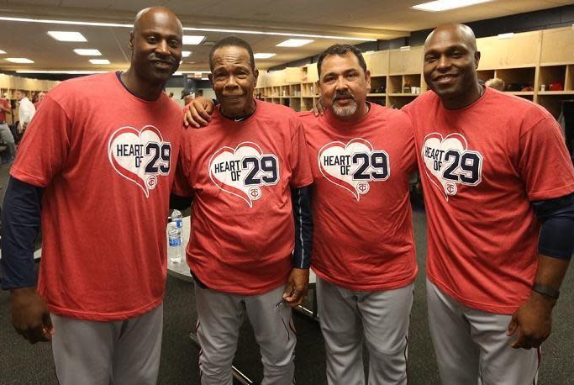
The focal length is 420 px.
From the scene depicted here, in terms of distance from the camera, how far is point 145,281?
4.59ft

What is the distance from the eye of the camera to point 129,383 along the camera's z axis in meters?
1.50

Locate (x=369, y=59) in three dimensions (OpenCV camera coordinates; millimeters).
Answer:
(1476, -2387, 7522)

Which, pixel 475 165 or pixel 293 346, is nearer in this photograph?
pixel 475 165

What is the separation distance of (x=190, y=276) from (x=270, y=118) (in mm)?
938

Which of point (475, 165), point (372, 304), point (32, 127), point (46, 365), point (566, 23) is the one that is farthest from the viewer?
point (566, 23)

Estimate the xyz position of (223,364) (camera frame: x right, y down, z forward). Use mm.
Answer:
(-256, 689, 1688)

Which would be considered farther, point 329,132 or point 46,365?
point 46,365

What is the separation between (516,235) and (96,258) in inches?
53.8

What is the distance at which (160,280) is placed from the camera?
4.82 feet

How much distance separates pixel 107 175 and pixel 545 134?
1.37 meters

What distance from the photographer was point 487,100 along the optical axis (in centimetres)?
145

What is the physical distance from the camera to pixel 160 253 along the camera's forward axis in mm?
1476

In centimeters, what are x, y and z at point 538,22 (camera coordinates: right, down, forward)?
(392, -265, 653)

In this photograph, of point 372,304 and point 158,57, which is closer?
point 158,57

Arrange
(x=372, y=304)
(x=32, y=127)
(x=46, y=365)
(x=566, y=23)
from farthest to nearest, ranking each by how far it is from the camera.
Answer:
(x=566, y=23)
(x=46, y=365)
(x=372, y=304)
(x=32, y=127)

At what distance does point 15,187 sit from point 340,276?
1.17 m

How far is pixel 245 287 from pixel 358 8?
6251 millimetres

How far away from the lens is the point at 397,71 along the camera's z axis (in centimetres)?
697

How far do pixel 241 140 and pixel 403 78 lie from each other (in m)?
6.01

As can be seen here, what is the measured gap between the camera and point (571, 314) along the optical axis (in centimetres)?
301

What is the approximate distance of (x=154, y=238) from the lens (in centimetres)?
141

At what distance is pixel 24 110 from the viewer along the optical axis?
10732 mm
